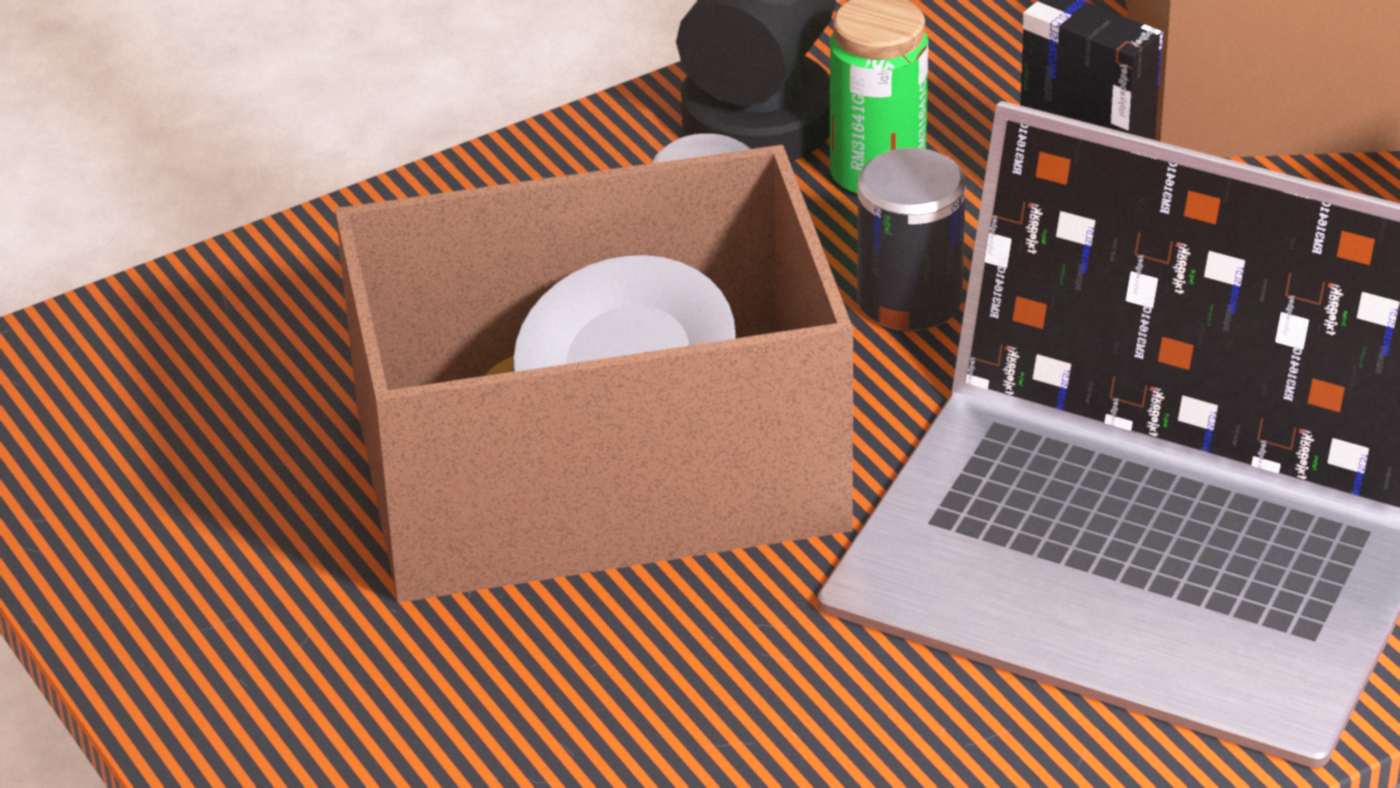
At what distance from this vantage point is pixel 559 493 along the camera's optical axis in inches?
90.97

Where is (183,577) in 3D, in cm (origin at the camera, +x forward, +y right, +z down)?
(236.5, -33.5, 11.9)

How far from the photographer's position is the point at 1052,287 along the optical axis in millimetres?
2413

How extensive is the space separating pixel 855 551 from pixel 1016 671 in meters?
0.14

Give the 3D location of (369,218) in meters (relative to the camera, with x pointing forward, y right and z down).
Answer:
(2.384, -0.216, -0.115)

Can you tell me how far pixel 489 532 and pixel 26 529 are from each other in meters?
0.32

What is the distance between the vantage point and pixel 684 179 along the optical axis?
2.42 meters

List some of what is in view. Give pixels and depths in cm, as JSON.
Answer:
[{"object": "laptop", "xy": [1158, 442], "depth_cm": 241.7}]

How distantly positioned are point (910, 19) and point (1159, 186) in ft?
1.01

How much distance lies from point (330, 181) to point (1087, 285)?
147.7cm

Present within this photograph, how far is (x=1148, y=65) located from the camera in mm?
2505

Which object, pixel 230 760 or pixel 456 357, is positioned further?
pixel 456 357

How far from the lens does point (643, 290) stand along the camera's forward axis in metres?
2.40

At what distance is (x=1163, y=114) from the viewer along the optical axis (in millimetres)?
2660

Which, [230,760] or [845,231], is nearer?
[230,760]

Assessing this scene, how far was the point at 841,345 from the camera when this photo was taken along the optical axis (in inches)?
89.79

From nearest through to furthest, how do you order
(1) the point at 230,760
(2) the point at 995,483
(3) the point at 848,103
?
(1) the point at 230,760 → (2) the point at 995,483 → (3) the point at 848,103

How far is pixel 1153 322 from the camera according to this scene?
239.0 cm
